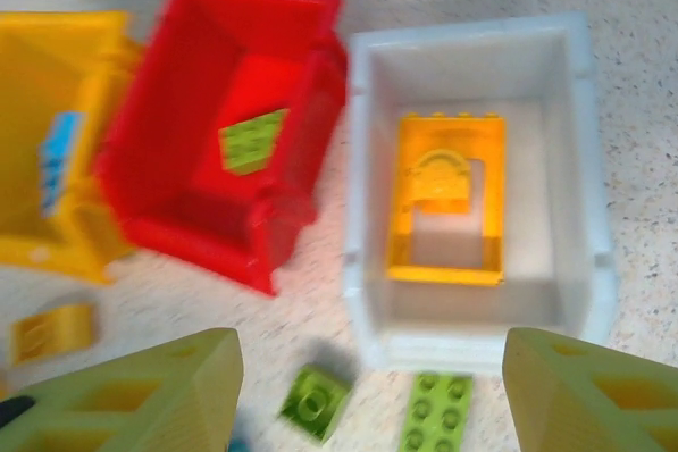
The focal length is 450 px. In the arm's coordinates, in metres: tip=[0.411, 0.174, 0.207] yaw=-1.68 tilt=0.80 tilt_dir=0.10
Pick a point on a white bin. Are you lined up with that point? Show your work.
White bin: pixel (363, 193)
Spot straight below the gripper: (433, 338)
Gap right in the image ~ -0.027 m
Gap up in the image ~ 0.070 m
Image right, in the arm's axes = (cos(yaw), sin(yaw)) = (cos(-1.68), sin(-1.68)) = (-0.109, -0.994)
Image up, in the arm's axes = (-sin(yaw), cos(yaw)) = (0.994, -0.109)
Move = gap right * image right + gap up * image up = -0.027 * (-0.109, -0.994) + 0.070 * (0.994, -0.109) = (0.073, 0.019) m
Goal = tip + move = (0.411, 0.174) + (0.073, 0.019) = (0.484, 0.193) m
Length of the move = sqrt(0.073**2 + 0.019**2) = 0.075 m
Lined up (within 0.02 m)? 0.075 >= 0.02, so no
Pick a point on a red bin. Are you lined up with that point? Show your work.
Red bin: pixel (308, 101)
Spot straight below the gripper: (433, 338)
Gap right in the image ~ -0.058 m
Gap up in the image ~ 0.125 m
Image right, in the arm's axes = (cos(yaw), sin(yaw)) = (cos(-1.68), sin(-1.68)) = (-0.109, -0.994)
Image up, in the arm's axes = (-sin(yaw), cos(yaw)) = (0.994, -0.109)
Move = gap right * image right + gap up * image up = -0.058 * (-0.109, -0.994) + 0.125 * (0.994, -0.109) = (0.131, 0.044) m
Goal = tip + move = (0.411, 0.174) + (0.131, 0.044) = (0.542, 0.218) m
Length of the move = sqrt(0.131**2 + 0.044**2) = 0.138 m
Lined up (within 0.02 m)? 0.138 >= 0.02, so no
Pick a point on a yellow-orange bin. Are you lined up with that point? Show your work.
Yellow-orange bin: pixel (34, 91)
Spot straight below the gripper: (433, 338)
Gap right in the image ~ -0.300 m
Gap up in the image ~ 0.185 m
Image right, in the arm's axes = (cos(yaw), sin(yaw)) = (cos(-1.68), sin(-1.68)) = (-0.109, -0.994)
Image up, in the arm's axes = (-sin(yaw), cos(yaw)) = (0.994, -0.109)
Move = gap right * image right + gap up * image up = -0.300 * (-0.109, -0.994) + 0.185 * (0.994, -0.109) = (0.217, 0.278) m
Goal = tip + move = (0.411, 0.174) + (0.217, 0.278) = (0.628, 0.452) m
Length of the move = sqrt(0.217**2 + 0.278**2) = 0.353 m
Lined up (within 0.02 m)? 0.353 >= 0.02, so no
